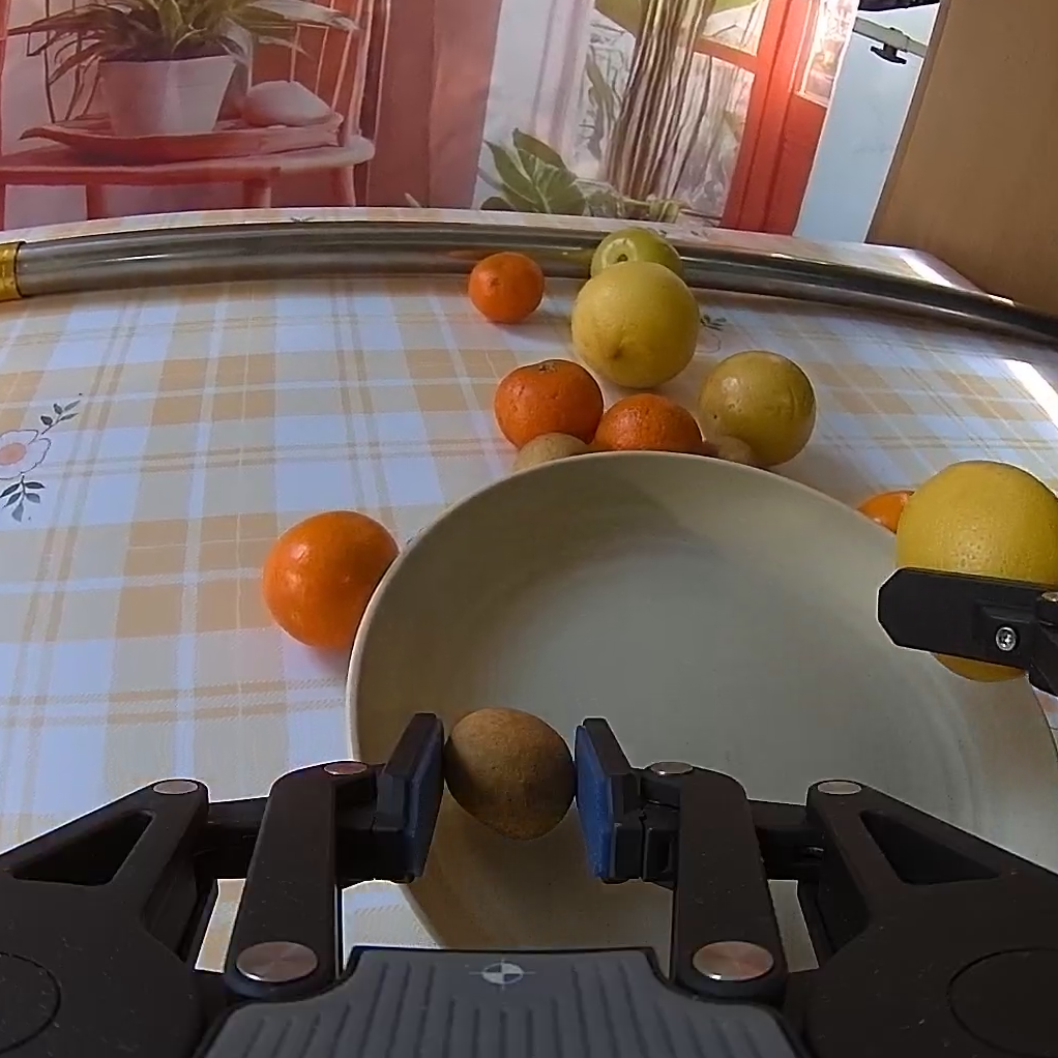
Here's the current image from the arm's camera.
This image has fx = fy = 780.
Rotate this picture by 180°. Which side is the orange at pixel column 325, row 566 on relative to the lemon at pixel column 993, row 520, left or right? right
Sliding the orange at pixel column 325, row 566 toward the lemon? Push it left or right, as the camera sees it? right
